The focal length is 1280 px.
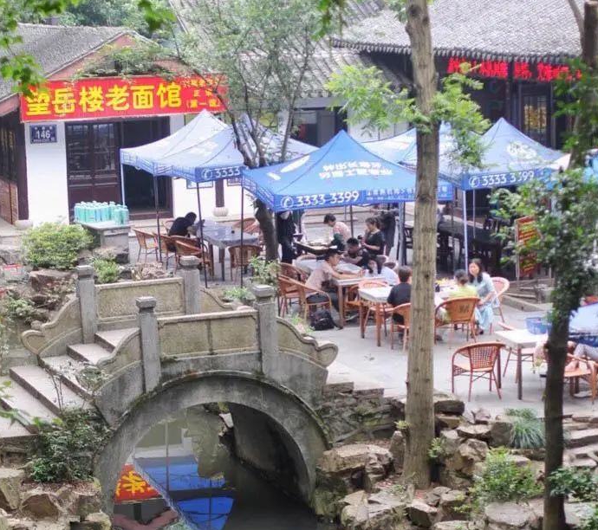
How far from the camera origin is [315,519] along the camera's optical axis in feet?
54.1

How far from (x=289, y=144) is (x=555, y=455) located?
1184cm

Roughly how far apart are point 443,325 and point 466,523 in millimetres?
4374

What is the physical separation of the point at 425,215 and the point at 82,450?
16.1ft

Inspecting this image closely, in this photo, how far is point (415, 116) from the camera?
14.0m

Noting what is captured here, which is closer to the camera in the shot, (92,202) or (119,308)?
(119,308)

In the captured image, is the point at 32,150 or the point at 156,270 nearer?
the point at 156,270

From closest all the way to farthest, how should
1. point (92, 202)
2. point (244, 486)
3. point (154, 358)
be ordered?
point (154, 358) → point (244, 486) → point (92, 202)

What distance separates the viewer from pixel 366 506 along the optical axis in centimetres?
1520

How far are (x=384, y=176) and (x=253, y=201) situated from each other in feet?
15.8

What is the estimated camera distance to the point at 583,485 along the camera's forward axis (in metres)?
11.4

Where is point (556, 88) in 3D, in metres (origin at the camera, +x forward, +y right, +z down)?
(10.05, 2.04, -1.39)

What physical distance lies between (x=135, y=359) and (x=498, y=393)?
467cm

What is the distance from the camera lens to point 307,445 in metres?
16.5

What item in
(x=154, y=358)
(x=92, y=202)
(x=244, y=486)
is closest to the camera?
(x=154, y=358)

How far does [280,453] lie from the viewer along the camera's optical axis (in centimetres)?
1739

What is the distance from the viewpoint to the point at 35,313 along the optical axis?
2127 cm

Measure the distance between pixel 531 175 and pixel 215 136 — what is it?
6016 millimetres

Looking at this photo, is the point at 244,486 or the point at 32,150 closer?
the point at 244,486

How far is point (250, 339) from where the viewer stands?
1593 centimetres

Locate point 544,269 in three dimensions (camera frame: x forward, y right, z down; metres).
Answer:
(22.07, 4.26, 0.08)

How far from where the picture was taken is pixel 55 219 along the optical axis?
27.8 metres

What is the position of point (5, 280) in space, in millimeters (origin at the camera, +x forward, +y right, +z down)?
(22445, -5142, 266)
